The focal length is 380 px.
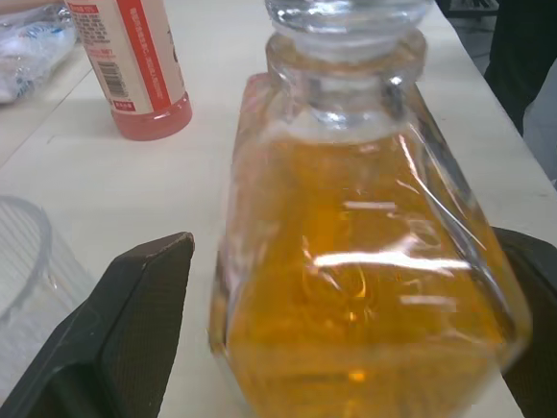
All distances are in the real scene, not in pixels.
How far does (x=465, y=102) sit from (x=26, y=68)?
383 millimetres

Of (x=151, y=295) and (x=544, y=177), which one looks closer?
(x=151, y=295)

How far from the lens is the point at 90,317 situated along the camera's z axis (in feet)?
0.20

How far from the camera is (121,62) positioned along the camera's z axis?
0.26 meters

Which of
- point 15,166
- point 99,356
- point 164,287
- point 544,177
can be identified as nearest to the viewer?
point 99,356

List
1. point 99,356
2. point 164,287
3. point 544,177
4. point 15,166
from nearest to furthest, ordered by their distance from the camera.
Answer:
point 99,356 → point 164,287 → point 544,177 → point 15,166

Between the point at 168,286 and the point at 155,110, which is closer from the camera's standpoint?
the point at 168,286

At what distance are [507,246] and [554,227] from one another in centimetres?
16.0

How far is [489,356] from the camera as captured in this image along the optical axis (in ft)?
0.22

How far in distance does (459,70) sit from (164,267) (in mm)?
330

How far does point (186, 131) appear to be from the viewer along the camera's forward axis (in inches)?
11.85

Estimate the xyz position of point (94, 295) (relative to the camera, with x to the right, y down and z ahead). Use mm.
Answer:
(-32, 15, 66)

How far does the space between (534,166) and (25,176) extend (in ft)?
1.14

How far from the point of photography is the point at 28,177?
27.6 cm

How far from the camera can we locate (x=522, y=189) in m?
0.22

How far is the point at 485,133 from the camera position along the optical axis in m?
0.26

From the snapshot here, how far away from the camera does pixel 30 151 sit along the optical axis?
11.82 inches

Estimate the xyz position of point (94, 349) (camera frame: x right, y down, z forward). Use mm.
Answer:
(-28, 21, 57)

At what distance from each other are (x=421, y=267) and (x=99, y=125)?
31.4 cm

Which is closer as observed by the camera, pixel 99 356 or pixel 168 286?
pixel 99 356

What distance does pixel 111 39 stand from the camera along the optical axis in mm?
245

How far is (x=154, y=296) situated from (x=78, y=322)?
1.5 cm

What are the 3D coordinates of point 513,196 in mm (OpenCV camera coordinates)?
(137, -7, 216)
